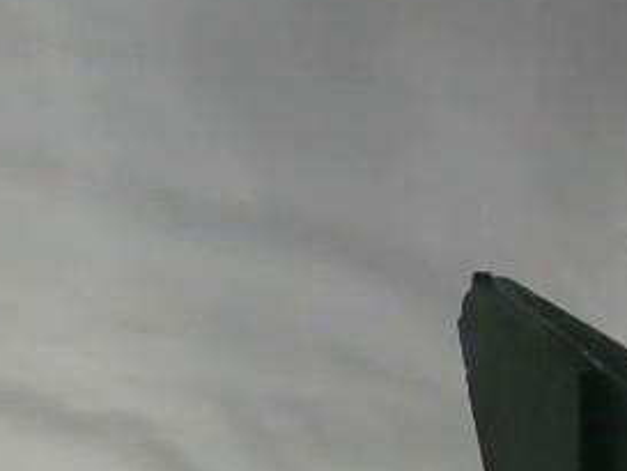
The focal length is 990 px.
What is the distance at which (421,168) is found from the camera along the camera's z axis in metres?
0.203

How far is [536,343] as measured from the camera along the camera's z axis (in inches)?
4.61

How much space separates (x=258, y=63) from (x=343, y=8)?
0.021 meters

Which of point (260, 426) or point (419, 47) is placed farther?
point (260, 426)

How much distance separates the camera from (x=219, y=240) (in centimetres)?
21.9

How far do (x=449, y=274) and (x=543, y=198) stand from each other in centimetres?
2.5

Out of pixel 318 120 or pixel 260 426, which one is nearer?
pixel 318 120

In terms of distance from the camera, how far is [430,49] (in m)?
0.194

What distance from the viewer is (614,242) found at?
20.0 centimetres

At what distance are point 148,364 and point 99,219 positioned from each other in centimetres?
3.7

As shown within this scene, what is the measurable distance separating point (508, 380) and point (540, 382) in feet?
0.039

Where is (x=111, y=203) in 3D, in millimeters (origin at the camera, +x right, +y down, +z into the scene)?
(-47, -7, 222)

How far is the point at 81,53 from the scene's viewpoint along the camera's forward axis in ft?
0.691

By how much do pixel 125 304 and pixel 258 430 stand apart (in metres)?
0.043

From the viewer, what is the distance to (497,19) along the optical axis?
7.45 inches

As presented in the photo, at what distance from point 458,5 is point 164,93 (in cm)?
6.4

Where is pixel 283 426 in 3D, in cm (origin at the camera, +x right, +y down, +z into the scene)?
(-0.8, 4.4, 23.3)

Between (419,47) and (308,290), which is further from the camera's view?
(308,290)

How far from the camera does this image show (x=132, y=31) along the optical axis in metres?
0.206

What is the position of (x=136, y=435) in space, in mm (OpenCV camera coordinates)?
(-44, 49, 243)

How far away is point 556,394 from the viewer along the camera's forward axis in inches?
4.35
